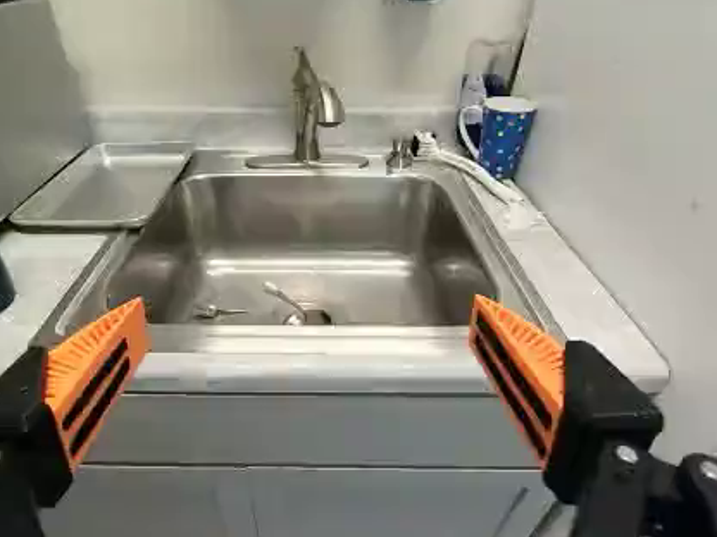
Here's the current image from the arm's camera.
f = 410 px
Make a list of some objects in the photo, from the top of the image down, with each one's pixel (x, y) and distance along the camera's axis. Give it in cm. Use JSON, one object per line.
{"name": "metal faucet", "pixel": [317, 104], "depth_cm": 62.8}
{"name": "blue polka dot mug", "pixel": [507, 121], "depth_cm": 72.8}
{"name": "white dish brush", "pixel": [426, 147], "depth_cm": 86.1}
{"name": "metal tray", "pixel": [109, 185], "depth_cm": 80.2}
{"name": "stainless steel sink", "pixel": [371, 248], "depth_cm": 89.9}

